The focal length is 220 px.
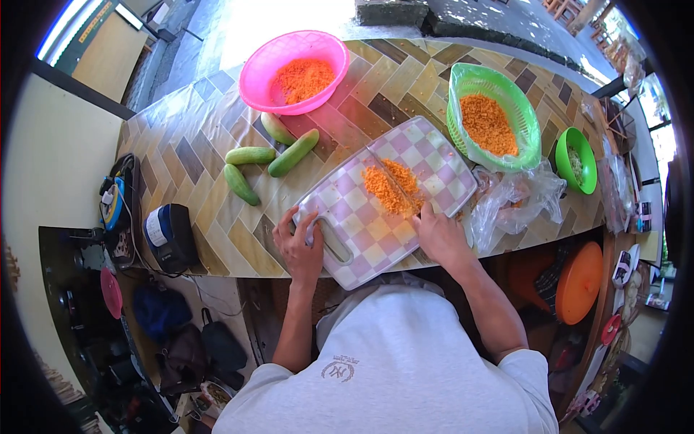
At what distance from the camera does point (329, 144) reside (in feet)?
1.505

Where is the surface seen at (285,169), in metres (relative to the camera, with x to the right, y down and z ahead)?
(-0.123, -0.086, 0.443)

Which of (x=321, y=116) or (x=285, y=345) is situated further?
(x=321, y=116)

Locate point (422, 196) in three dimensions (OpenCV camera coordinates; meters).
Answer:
(0.153, -0.028, 0.422)

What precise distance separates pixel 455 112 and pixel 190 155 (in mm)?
636

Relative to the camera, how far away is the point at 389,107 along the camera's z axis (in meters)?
0.458

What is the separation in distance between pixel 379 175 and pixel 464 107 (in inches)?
10.26

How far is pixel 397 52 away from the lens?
470mm

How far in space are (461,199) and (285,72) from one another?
20.53 inches

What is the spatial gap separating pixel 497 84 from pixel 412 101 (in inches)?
8.51

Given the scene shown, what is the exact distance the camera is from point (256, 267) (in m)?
0.449

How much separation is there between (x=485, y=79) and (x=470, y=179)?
23.5cm

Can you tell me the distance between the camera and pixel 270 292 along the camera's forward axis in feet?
2.692

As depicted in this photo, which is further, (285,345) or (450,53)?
(450,53)

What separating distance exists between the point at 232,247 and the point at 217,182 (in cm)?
16.1

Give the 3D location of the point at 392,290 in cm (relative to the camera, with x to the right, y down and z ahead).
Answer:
(10.1, 16.9, 44.4)

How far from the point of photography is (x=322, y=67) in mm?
465

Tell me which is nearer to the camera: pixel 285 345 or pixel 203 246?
pixel 285 345

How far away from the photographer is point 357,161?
0.443 metres

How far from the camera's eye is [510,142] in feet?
1.225

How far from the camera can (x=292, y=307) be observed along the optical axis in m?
0.390
